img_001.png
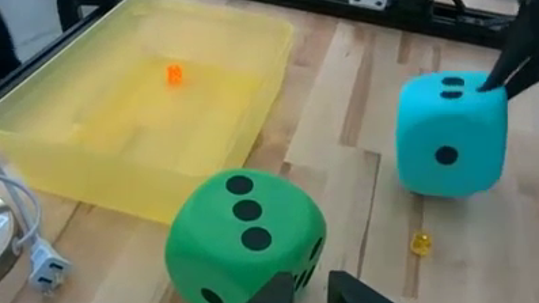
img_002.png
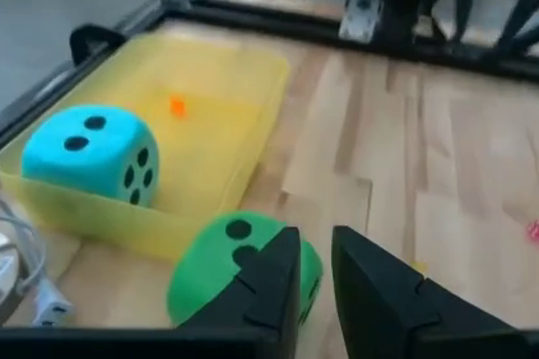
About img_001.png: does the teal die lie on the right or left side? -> Right.
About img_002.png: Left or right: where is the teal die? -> Left.
